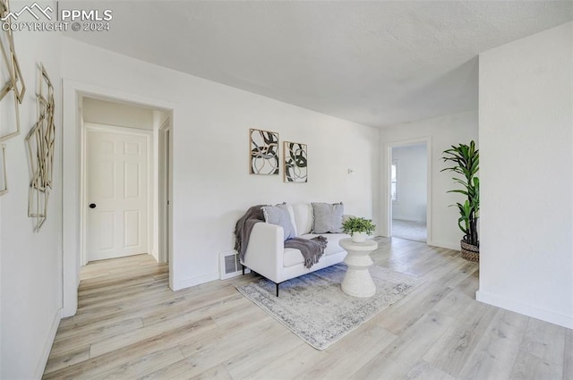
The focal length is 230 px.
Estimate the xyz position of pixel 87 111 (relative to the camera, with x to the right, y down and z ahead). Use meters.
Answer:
(-2.95, -1.17, 3.43)

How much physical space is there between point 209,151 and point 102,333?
1.99 m

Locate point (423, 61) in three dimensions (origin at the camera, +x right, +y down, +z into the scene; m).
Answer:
(1.47, -1.38, 2.49)

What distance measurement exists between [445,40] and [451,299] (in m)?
2.55

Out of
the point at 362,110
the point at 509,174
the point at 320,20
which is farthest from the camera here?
the point at 362,110

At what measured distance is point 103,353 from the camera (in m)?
1.64

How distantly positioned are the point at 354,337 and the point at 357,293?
68 cm

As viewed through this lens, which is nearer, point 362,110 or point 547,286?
point 547,286

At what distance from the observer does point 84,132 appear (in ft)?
11.2

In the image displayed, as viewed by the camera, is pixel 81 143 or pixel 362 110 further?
pixel 362 110

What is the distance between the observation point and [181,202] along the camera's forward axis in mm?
2676

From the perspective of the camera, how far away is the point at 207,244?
2859mm

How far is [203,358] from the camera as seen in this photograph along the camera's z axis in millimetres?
1609

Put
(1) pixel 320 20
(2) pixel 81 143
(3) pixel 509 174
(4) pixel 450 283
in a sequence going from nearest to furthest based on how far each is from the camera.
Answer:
(1) pixel 320 20 → (3) pixel 509 174 → (4) pixel 450 283 → (2) pixel 81 143

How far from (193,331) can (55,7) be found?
2735mm

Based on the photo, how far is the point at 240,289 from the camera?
8.72 ft

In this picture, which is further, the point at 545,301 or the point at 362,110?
the point at 362,110

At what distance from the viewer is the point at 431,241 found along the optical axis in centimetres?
455

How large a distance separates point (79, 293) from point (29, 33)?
2.49m

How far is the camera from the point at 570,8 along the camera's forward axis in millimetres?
1752

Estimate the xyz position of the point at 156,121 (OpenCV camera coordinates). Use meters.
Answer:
(-2.12, -1.12, 3.76)

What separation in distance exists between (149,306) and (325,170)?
325 cm

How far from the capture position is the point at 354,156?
486 cm
